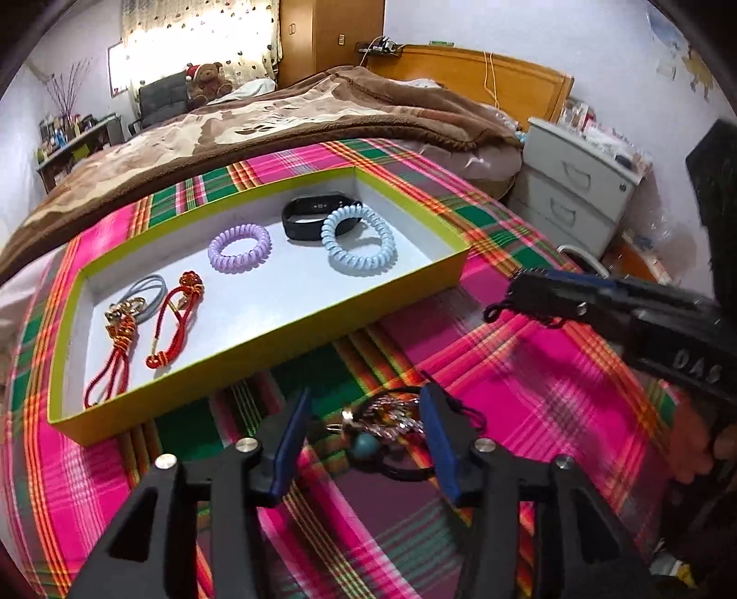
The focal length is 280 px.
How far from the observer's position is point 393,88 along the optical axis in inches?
35.86

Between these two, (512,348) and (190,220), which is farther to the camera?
(190,220)

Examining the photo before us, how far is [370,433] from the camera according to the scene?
0.396ft

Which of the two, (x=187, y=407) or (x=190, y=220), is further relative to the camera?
(x=190, y=220)

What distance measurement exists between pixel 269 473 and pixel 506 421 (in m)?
0.118

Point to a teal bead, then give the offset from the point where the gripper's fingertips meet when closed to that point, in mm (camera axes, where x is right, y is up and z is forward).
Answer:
[369,445], offset (2, -21, -15)

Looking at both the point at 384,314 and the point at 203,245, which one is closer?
the point at 384,314

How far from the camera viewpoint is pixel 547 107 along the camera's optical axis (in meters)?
0.738

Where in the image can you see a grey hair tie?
(148, 295)

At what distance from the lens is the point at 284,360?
0.143m

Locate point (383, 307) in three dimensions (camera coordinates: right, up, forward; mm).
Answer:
(11, 6, 155)

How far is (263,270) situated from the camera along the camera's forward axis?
0.188 meters

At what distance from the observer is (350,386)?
140mm

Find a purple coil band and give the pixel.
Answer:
[240, 242]

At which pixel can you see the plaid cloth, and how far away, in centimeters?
(530, 392), 13.9 centimeters

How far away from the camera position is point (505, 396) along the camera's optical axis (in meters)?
0.137

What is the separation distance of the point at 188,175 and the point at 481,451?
0.552 metres

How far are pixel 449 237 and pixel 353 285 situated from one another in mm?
72

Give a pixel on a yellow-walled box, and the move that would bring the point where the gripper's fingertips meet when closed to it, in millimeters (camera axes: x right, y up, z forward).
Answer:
[258, 343], offset (-47, 23, -11)

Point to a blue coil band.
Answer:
(359, 242)

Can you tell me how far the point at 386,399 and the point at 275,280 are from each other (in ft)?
0.349

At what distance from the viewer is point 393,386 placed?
14.1 cm

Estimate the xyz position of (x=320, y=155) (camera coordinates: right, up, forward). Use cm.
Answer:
(-5.9, 21.8, 33.7)
